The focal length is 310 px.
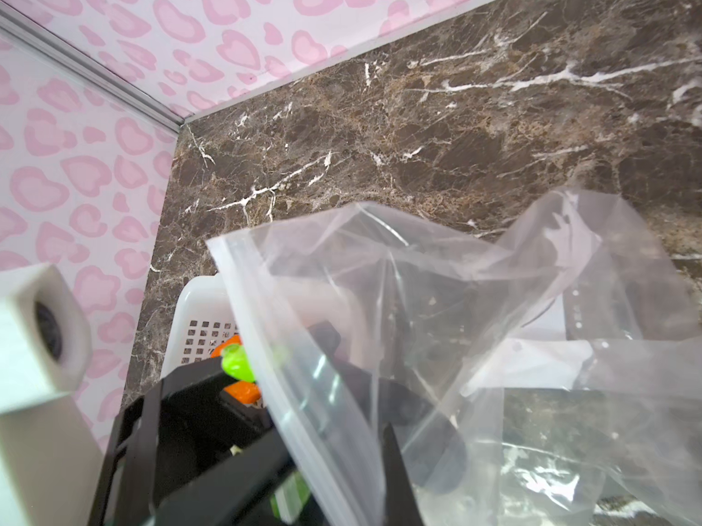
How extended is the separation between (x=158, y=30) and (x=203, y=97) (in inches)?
5.52

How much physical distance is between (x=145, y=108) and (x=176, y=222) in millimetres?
257

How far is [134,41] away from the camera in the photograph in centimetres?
56.1

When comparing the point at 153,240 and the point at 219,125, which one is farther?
the point at 153,240

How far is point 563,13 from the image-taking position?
318 mm

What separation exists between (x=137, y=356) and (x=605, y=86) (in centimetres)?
79.8

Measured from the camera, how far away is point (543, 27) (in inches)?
12.86

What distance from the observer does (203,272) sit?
55.8 cm

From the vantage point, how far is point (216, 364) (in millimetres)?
155

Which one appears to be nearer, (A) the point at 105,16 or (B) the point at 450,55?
(B) the point at 450,55

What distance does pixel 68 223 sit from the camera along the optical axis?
61.1 centimetres

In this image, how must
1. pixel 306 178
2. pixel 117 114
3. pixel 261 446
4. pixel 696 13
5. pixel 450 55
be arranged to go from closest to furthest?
pixel 261 446 → pixel 696 13 → pixel 450 55 → pixel 306 178 → pixel 117 114

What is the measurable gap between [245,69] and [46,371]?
0.616 m

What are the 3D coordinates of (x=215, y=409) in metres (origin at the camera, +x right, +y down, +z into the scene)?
(-0.064, 0.065, 0.152)

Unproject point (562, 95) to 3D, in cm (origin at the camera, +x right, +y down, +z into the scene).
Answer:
(21.9, -16.1, 30.1)

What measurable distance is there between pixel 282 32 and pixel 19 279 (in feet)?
1.744

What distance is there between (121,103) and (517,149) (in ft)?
2.522

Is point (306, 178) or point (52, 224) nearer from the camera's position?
point (306, 178)

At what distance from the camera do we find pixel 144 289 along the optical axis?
2.336 feet

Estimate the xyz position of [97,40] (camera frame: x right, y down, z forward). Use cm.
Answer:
(-43.8, -36.4, 57.3)

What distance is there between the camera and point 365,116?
436 millimetres

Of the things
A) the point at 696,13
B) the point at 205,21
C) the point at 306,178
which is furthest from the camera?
the point at 205,21

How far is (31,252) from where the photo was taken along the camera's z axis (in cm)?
57.2
